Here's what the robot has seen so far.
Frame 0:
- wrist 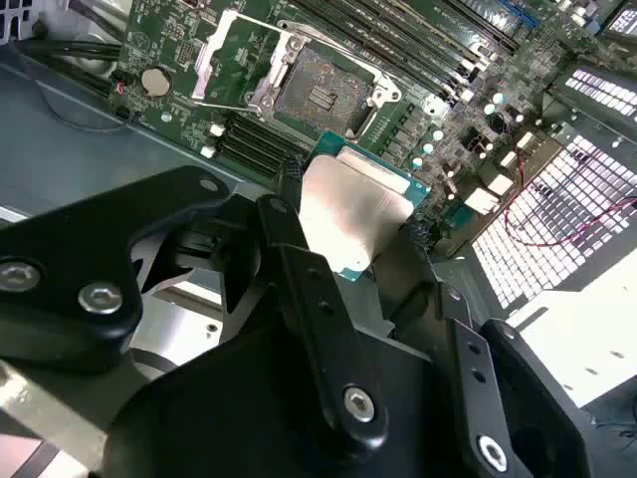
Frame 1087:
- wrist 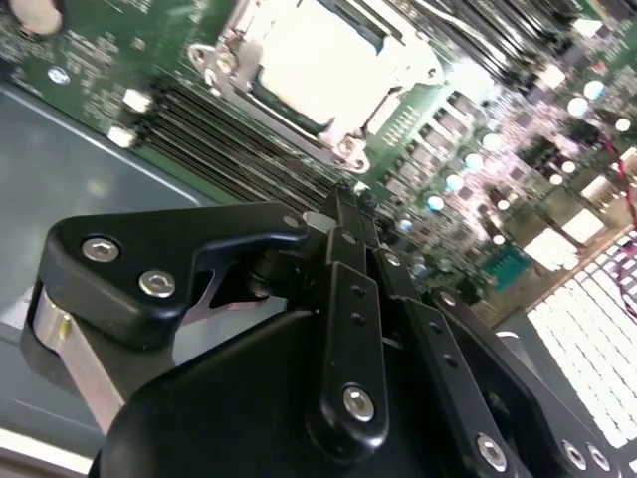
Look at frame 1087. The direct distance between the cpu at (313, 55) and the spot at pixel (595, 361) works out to 18.3 cm.
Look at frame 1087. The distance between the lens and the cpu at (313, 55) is 17.5 cm.
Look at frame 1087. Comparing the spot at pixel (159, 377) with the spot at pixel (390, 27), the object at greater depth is the spot at pixel (390, 27).
